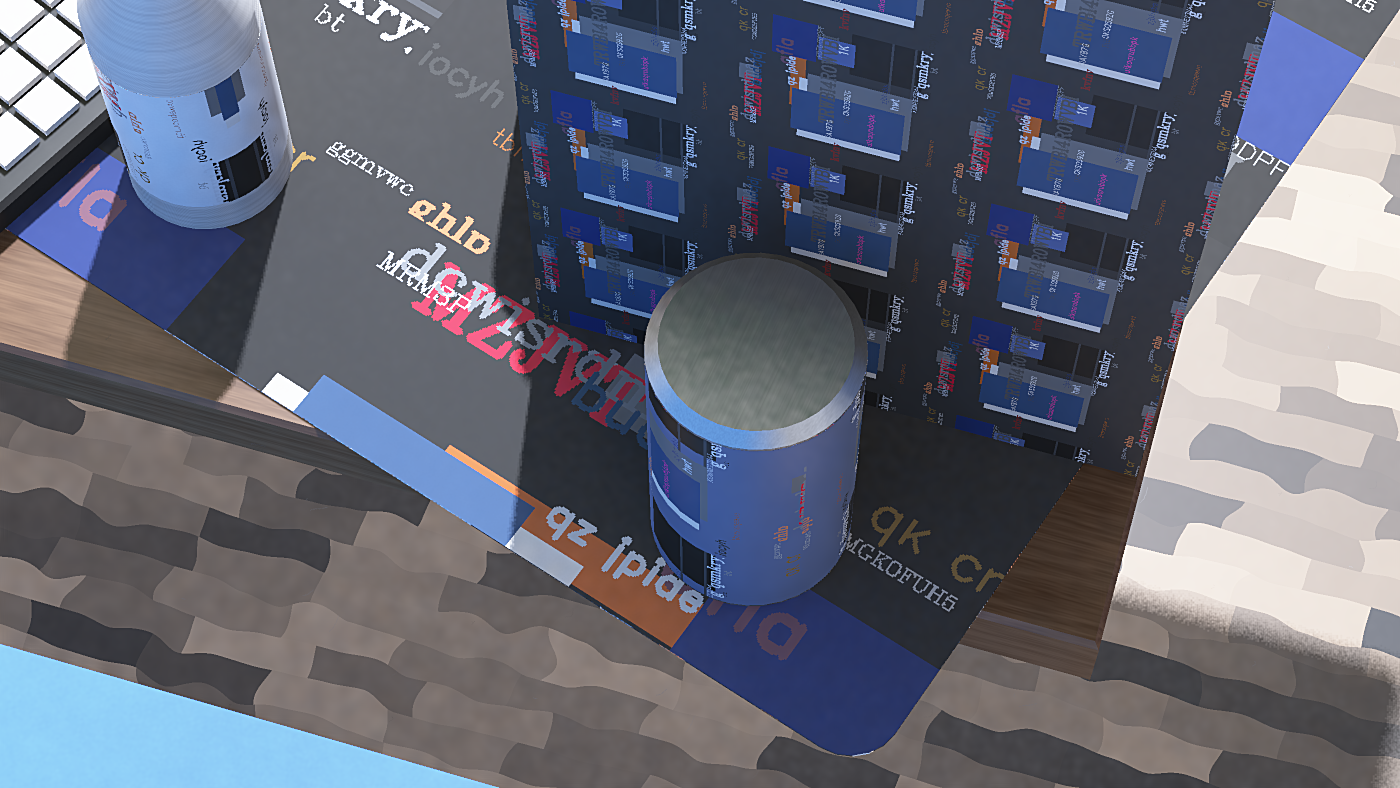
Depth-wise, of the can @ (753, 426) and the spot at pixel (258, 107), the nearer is the can @ (753, 426).
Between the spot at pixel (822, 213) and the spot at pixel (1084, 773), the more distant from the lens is the spot at pixel (1084, 773).
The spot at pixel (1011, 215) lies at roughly 86.8 cm from the camera.
